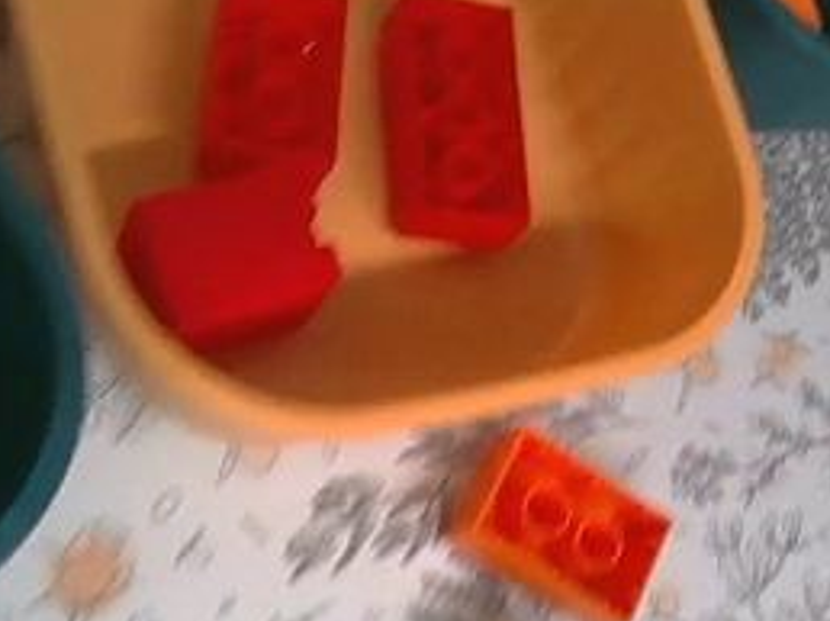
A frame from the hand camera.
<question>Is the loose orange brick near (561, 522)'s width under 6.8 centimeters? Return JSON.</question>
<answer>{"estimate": true}</answer>
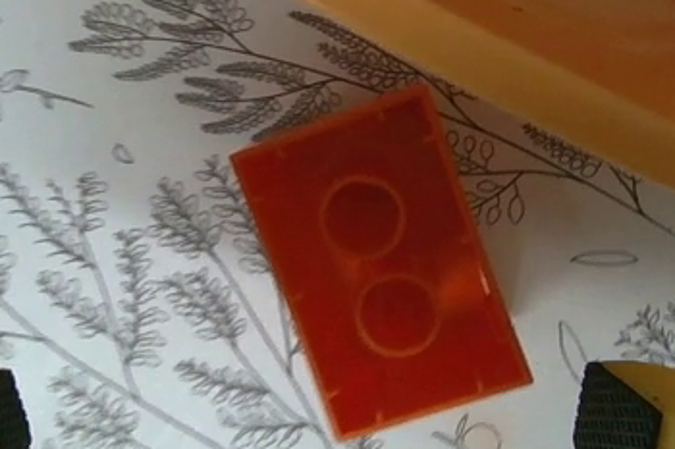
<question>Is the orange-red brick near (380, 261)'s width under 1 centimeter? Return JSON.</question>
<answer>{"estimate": false}</answer>
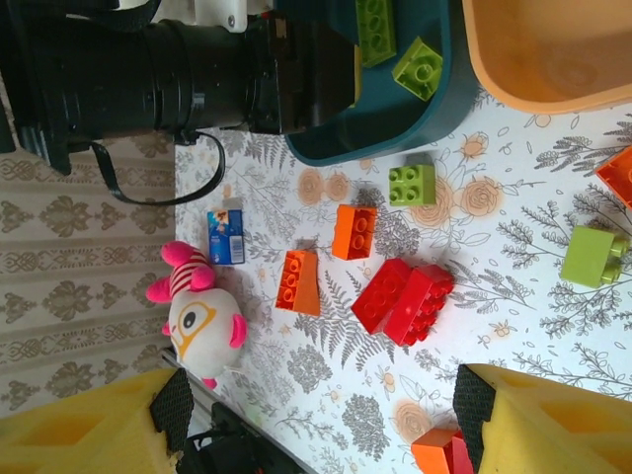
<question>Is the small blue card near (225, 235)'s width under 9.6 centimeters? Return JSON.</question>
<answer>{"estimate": true}</answer>
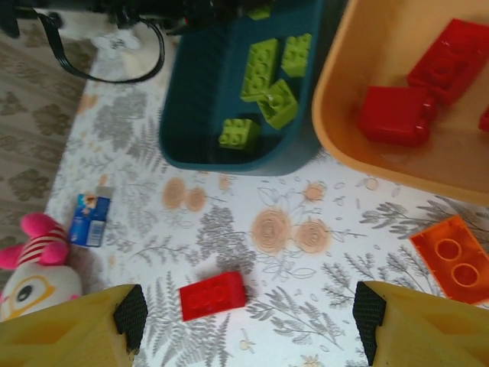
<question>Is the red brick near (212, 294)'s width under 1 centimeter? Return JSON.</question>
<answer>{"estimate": false}</answer>
